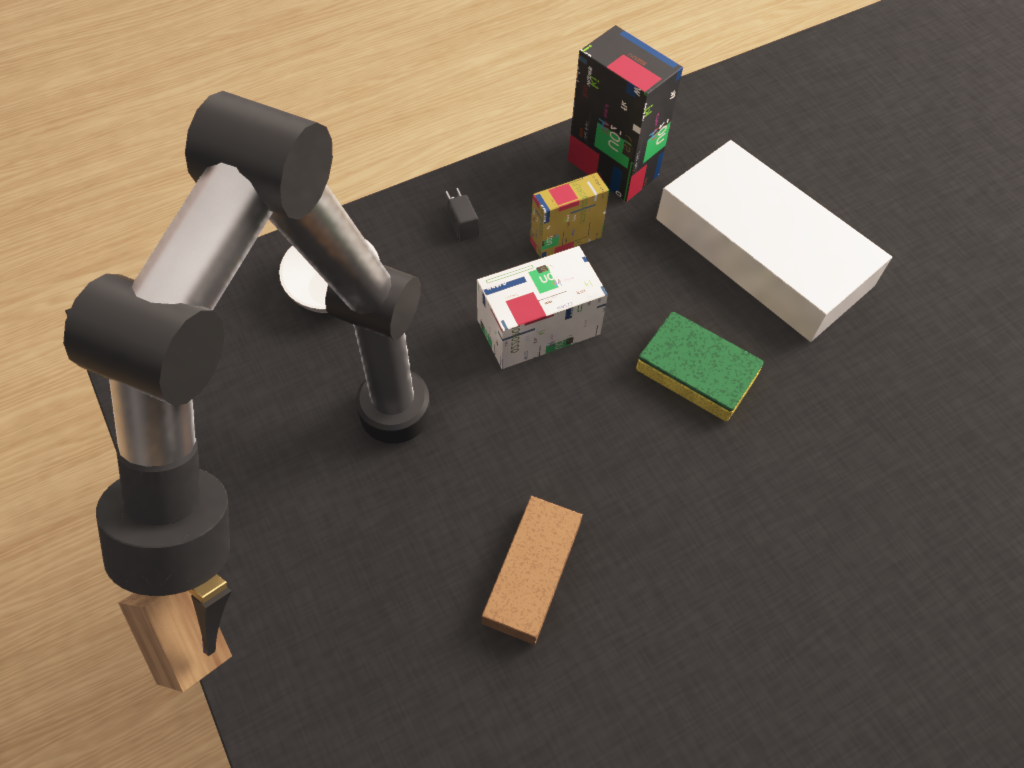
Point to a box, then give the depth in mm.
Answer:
(540, 306), 874 mm

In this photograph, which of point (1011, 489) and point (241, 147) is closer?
point (241, 147)

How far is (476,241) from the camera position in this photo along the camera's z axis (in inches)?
39.56

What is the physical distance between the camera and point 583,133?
1.016 meters

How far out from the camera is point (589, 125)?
0.999 m

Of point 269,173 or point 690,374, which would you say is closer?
point 269,173

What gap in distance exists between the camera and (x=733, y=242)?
0.946 meters

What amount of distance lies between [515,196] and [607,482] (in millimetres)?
370

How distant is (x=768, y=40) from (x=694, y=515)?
6.974 ft

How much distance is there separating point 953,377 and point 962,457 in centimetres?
9.3

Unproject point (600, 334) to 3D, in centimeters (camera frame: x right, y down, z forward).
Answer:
(9.3, -5.2, 94.5)

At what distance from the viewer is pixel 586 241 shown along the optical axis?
1.004m

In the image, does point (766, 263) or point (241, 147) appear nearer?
point (241, 147)

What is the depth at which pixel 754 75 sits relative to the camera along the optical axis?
115.4cm

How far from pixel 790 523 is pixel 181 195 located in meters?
1.854

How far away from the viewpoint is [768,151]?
1086 millimetres

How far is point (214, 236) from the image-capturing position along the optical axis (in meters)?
0.464

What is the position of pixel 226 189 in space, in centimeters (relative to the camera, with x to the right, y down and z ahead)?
(-14.8, -10.1, 46.6)
